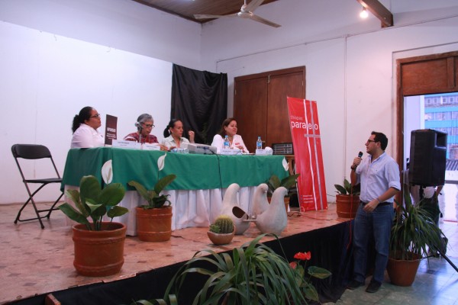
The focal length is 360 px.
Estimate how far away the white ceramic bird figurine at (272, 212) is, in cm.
293.4
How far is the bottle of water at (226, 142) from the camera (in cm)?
462.3
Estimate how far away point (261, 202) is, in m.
3.103
